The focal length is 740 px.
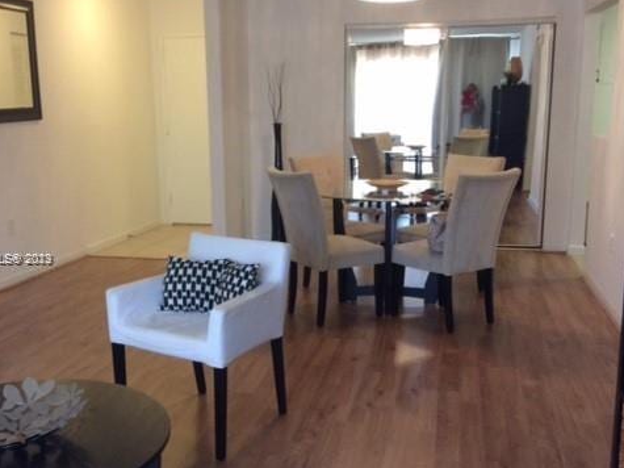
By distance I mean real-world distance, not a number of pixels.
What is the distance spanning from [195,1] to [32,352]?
455cm

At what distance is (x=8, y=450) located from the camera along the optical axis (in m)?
1.85

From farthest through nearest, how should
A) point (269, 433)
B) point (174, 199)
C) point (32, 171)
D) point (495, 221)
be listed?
1. point (174, 199)
2. point (32, 171)
3. point (495, 221)
4. point (269, 433)

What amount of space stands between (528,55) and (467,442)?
435cm

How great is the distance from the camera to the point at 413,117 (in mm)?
6775

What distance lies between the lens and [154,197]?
777 centimetres

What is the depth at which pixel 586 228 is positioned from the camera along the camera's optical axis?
5.89m

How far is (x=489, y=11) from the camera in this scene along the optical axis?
20.3 feet

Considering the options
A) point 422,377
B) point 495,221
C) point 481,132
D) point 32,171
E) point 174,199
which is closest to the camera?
point 422,377

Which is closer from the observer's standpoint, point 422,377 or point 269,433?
point 269,433

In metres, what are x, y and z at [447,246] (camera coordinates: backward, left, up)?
(-4.12, -0.75, -0.07)

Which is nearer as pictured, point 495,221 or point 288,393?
point 288,393

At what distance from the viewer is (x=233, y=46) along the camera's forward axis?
6140mm

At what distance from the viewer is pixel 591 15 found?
5.89 m

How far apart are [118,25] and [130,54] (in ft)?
1.04

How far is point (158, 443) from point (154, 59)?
6197 millimetres

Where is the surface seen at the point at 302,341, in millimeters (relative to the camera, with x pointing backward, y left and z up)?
(-4110, 52, -599)

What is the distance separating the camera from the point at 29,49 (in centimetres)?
545

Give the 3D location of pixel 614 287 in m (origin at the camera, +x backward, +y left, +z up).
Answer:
(-4.47, -1.81, -0.32)

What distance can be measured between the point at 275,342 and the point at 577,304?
2.55 meters

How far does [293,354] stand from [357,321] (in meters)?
0.69

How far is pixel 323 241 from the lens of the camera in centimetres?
425

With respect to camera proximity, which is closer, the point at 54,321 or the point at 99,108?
the point at 54,321
